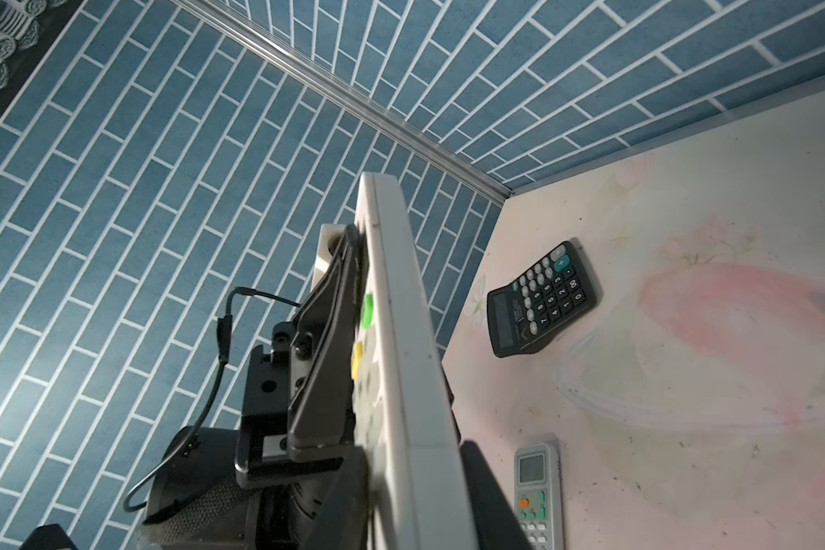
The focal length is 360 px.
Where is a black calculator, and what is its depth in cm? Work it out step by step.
Pixel: (549, 296)
Edge pixels: (490, 338), (586, 271)
Apparent size = sqrt((586 - 490)**2 + (338 - 271)**2) = 117 px
Actual size ~ 15.0 cm
Distance from the camera = focal length * actual size / apparent size = 360 * 15.0 / 117 = 46.2 cm
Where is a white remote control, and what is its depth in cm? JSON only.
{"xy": [538, 481], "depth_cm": 37.1}
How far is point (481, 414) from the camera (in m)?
0.528
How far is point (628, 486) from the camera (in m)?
0.307
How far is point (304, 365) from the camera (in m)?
0.179
